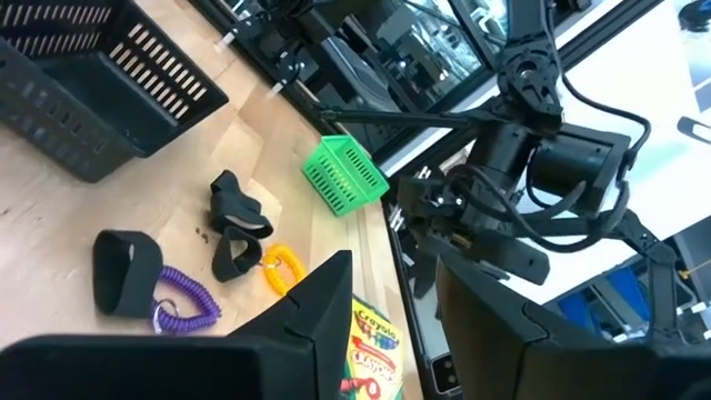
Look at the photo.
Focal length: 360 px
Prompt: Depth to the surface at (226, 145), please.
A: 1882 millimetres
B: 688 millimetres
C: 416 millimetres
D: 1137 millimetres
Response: C

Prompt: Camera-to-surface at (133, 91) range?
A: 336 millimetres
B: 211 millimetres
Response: A

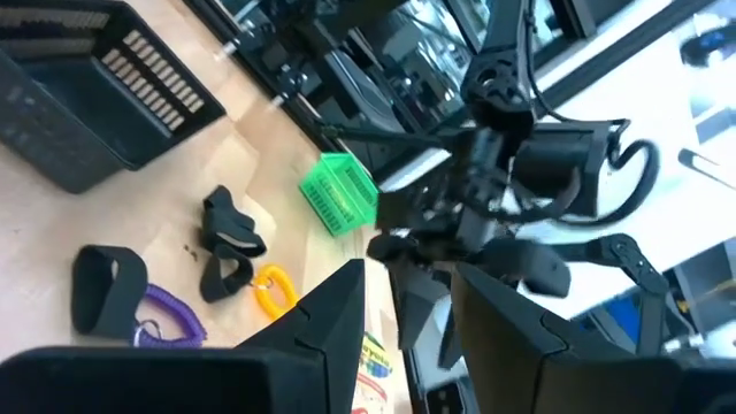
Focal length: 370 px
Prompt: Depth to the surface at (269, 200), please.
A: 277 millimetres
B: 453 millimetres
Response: B

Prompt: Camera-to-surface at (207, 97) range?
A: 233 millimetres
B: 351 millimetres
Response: B

